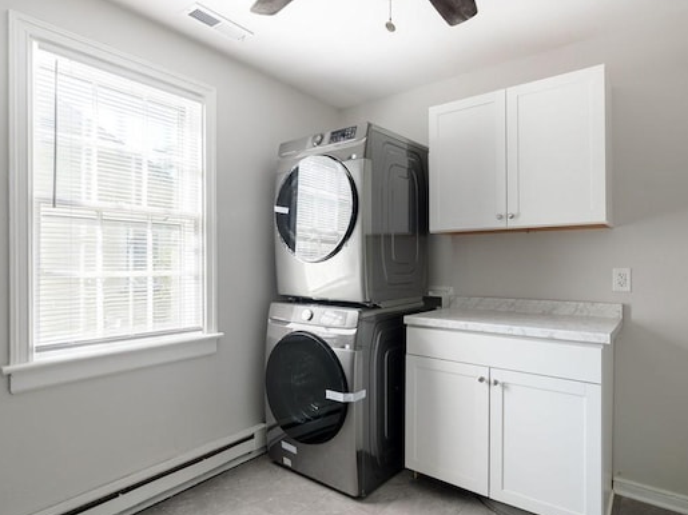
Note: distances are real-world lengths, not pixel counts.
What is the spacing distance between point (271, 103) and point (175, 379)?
181 cm

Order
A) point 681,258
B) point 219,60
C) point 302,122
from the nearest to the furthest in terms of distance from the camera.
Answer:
point 681,258 → point 219,60 → point 302,122

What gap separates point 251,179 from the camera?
104 inches

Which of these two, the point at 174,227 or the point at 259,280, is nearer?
the point at 174,227

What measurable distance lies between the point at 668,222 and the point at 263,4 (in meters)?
2.08

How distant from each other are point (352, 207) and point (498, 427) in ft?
4.13

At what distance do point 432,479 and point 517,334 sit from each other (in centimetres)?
100

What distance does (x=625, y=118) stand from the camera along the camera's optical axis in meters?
2.19

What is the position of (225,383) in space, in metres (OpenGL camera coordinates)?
(-0.70, -0.74, -2.48)

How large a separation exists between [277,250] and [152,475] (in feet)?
4.39

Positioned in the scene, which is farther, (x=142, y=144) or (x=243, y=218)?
(x=243, y=218)

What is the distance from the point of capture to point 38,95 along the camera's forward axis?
70.0 inches

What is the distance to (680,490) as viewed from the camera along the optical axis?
79.1 inches

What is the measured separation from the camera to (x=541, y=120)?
208 centimetres

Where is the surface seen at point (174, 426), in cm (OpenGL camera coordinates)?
(-89, -89, -222)

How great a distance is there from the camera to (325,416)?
86.7 inches

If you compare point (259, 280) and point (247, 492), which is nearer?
point (247, 492)

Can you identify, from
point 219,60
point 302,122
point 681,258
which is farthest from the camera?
point 302,122

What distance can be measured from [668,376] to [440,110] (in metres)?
1.79

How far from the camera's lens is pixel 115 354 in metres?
1.95

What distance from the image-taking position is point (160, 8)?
2060mm

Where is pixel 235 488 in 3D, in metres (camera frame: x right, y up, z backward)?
(-0.57, -1.22, -2.22)

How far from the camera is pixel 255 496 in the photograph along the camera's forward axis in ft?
7.03
